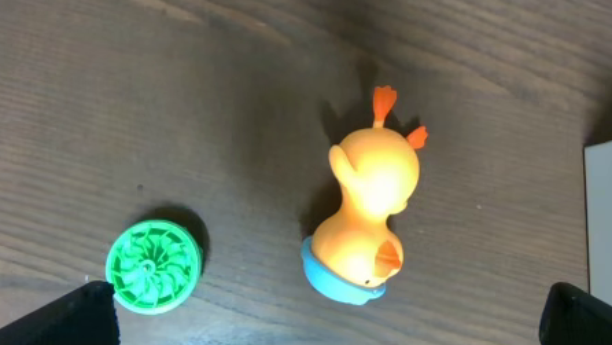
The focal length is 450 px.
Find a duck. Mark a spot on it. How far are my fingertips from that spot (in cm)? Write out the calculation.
Where the fingertips would meet: at (319, 307), depth ~ 9.5 cm
Duck: at (351, 252), depth ~ 23.9 cm
Forward = object depth - fingertip depth = 23.9 - 9.5 = 14.4 cm
Right of the fingertips ~ 1.6 cm
Down from the fingertips ~ 2.1 cm
Distance = sqrt(forward**2 + right**2 + down**2) = sqrt(14.4**2 + 1.6**2 + 2.1**2) = 14.6 cm
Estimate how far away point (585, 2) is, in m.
0.339
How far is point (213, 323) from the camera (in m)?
0.271
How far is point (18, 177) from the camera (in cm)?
27.2
